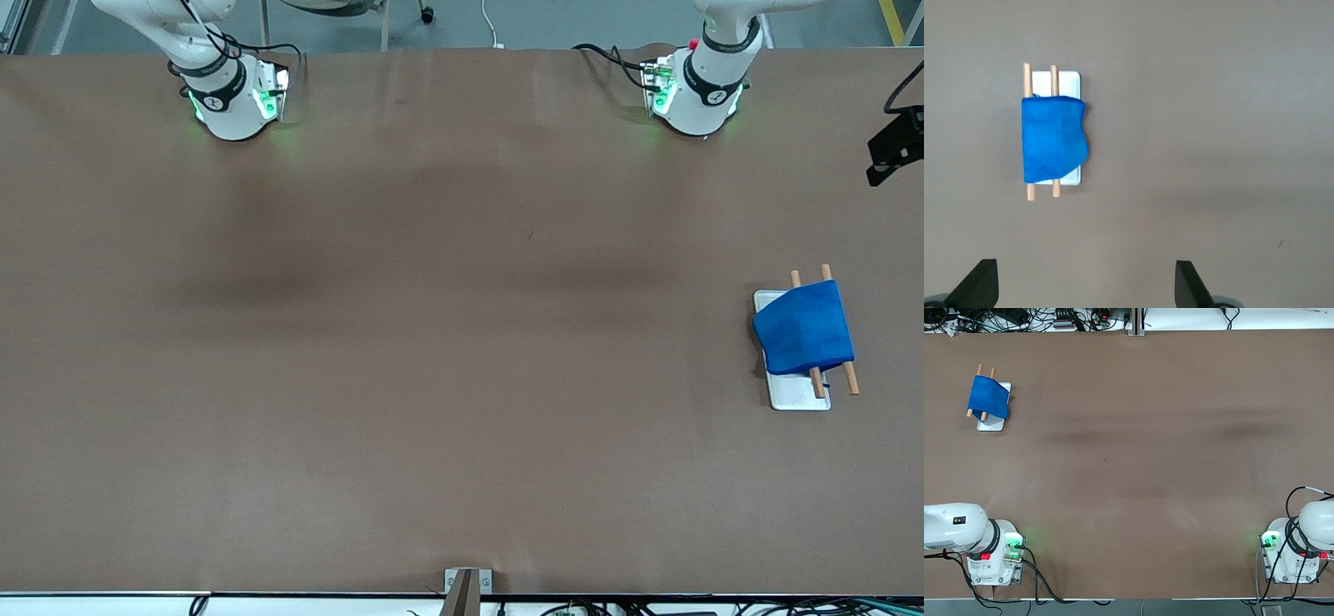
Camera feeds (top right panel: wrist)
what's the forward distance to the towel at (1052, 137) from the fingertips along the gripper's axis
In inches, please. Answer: 15.2 in
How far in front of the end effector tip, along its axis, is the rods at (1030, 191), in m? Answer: 0.387 m
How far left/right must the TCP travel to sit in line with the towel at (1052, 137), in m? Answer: left: 0.085 m
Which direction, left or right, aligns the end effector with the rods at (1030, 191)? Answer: left
